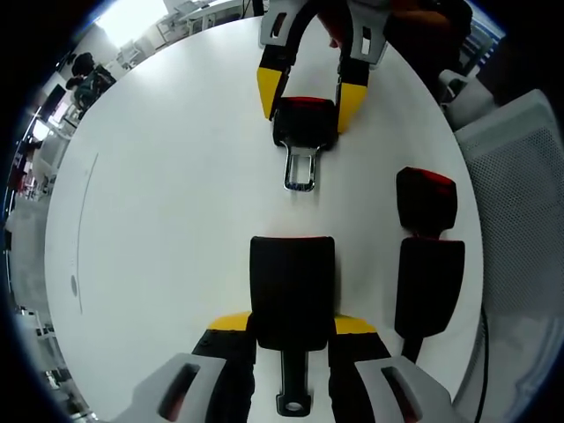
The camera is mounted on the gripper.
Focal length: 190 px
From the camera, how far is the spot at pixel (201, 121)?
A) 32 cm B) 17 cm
B)

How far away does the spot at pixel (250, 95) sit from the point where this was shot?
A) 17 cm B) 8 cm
A)

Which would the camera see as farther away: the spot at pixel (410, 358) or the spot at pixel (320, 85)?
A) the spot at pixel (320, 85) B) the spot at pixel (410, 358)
A)

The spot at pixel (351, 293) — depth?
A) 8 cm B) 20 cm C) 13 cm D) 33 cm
C)

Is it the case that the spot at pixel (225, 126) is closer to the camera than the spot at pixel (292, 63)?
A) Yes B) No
B)

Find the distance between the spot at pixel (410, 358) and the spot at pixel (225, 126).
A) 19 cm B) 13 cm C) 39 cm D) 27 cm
D)

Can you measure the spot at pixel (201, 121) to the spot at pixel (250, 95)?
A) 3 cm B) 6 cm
B)

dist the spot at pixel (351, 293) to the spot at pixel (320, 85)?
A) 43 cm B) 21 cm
B)

